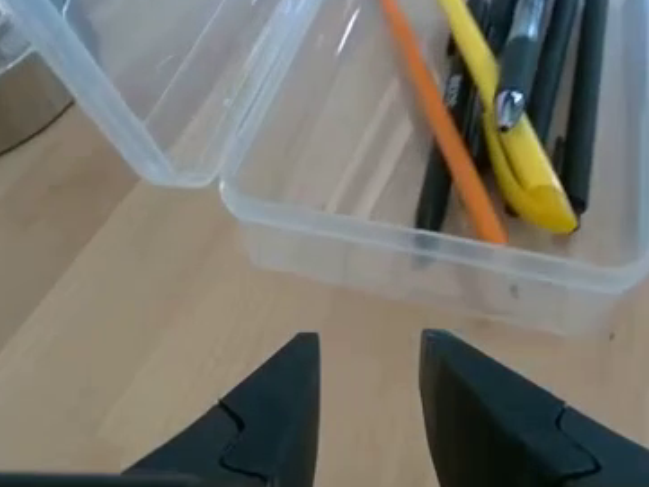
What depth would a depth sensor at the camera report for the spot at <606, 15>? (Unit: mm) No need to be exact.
261 mm
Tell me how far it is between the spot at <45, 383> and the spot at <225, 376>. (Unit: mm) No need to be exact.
56 mm
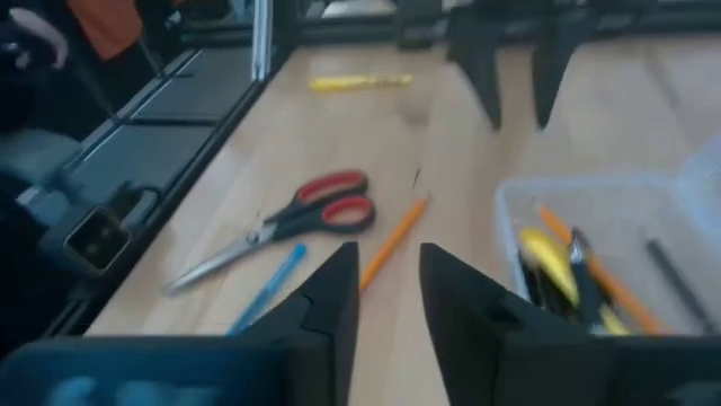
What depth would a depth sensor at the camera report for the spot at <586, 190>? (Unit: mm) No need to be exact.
272 mm
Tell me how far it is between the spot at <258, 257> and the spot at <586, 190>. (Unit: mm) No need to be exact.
266 mm
